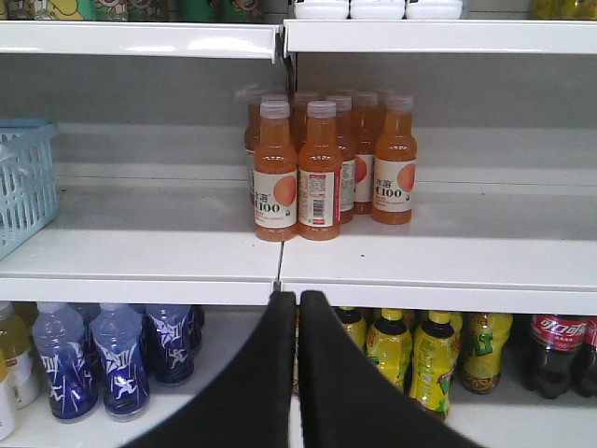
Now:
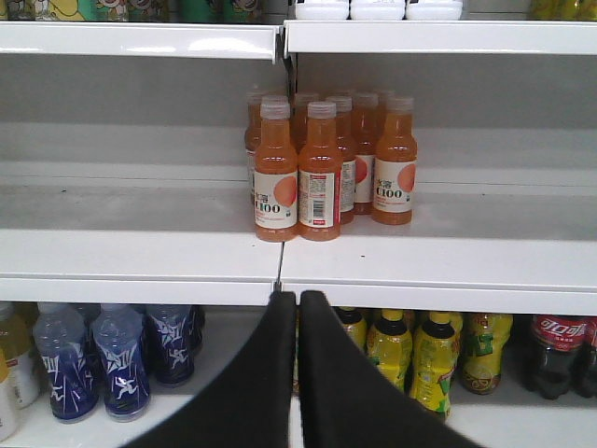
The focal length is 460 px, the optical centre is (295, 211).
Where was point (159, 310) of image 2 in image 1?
[159, 309]
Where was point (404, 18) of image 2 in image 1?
[404, 17]
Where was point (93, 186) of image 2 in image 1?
[93, 185]
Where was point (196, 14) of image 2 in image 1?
[195, 13]
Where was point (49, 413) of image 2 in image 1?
[49, 412]
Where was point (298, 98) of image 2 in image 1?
[298, 97]
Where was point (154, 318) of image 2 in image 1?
[153, 318]
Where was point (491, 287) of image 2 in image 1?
[491, 286]
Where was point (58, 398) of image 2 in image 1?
[57, 397]
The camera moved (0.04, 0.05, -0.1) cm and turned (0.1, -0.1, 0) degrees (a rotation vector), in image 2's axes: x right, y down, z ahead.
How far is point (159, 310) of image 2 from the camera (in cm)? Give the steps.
Same point in image 1: (159, 309)
Lens distortion: small
With the camera's turn undone = (159, 309) rotated by (-0.1, 0.1, 0) degrees = (160, 310)
Disparity in x = 160 - 159 = 1 px, too small to triangulate
Depth by eye ~ 75.2 cm
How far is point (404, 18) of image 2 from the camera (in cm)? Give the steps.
Same point in image 1: (404, 17)
Lens distortion: small
With the camera's turn undone = (404, 17) rotated by (-0.1, 0.1, 0) degrees = (405, 18)
Disparity in x = 405 - 404 = 1 px, too small to triangulate
Depth by eye ~ 54.4 cm
